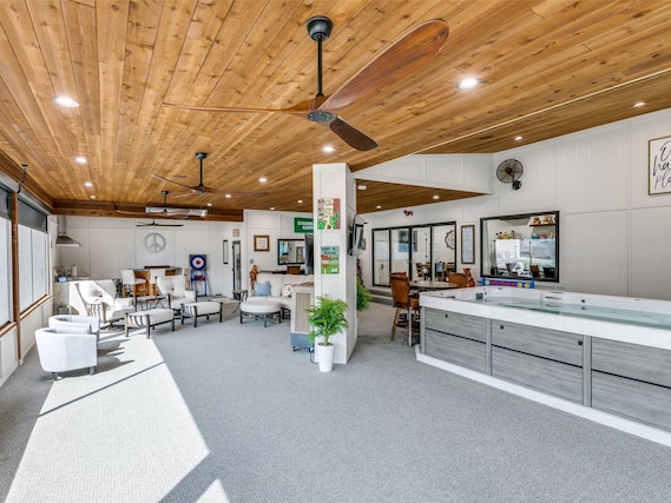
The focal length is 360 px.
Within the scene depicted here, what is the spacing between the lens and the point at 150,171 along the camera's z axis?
5355 millimetres

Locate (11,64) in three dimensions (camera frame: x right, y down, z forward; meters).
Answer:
(-2.04, -1.18, 2.20)

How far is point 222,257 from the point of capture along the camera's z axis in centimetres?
1185

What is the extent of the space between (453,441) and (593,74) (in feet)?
9.61

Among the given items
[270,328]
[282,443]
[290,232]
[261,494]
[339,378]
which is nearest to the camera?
[261,494]

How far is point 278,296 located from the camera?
8066mm

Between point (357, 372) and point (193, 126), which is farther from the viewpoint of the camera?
point (357, 372)

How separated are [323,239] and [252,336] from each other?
259 cm

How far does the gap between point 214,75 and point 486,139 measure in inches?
175

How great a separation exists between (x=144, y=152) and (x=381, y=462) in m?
4.19

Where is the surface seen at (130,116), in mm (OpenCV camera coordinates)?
(-1833, -1210, 3135)

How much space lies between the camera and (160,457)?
259 centimetres

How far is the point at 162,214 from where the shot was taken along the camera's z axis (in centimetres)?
856

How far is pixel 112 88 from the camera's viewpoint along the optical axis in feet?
8.47

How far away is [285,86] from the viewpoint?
2.63 m

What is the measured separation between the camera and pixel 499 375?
393 centimetres

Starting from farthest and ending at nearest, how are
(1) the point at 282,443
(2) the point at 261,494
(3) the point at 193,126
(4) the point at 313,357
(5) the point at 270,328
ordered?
(5) the point at 270,328, (4) the point at 313,357, (3) the point at 193,126, (1) the point at 282,443, (2) the point at 261,494

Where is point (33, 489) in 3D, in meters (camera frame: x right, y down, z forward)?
(-1.93, 1.52, 2.24)

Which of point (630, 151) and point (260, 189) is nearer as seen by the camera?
point (630, 151)

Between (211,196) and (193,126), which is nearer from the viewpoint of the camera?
(193,126)

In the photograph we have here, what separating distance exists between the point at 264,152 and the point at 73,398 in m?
3.38

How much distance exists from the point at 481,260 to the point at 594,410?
442 centimetres

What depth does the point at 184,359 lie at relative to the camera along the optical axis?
4941mm
